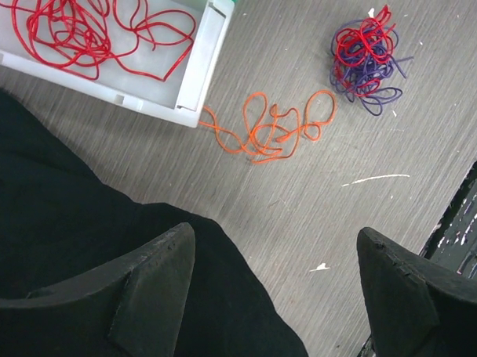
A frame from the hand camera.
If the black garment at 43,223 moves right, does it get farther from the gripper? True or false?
False.

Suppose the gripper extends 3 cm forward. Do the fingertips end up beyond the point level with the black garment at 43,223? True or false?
False.

